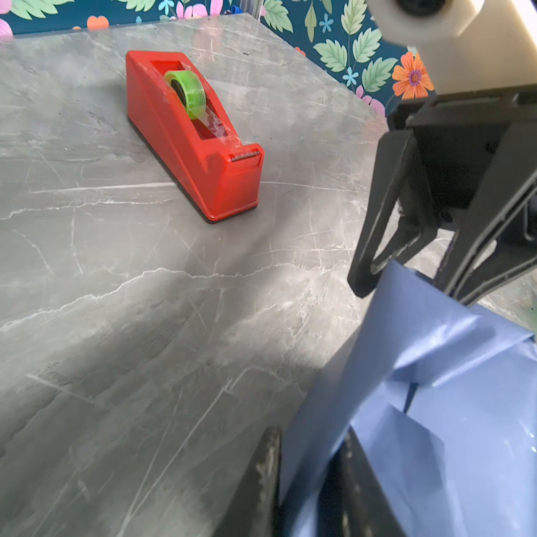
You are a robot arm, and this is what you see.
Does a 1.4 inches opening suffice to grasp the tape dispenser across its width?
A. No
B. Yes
A.
